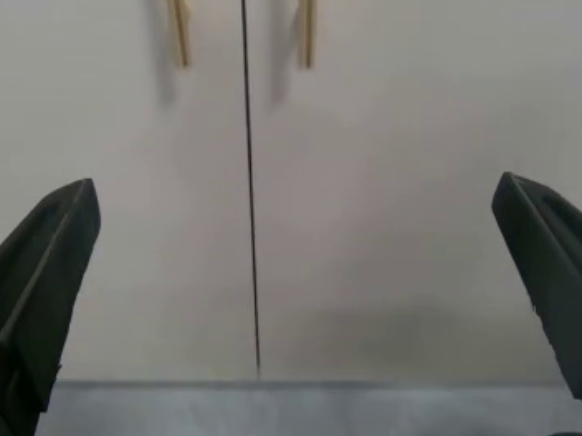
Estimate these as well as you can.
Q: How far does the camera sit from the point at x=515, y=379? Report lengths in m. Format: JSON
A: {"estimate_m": 0.703}
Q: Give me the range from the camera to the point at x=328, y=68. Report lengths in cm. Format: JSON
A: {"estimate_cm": 36.4}
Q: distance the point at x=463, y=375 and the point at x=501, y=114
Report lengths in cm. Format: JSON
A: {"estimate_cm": 40.0}
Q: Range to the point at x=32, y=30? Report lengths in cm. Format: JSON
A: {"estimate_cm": 32.9}
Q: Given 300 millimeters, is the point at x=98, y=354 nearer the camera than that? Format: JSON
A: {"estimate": false}
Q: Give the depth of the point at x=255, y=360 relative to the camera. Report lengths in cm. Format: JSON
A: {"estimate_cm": 63.3}
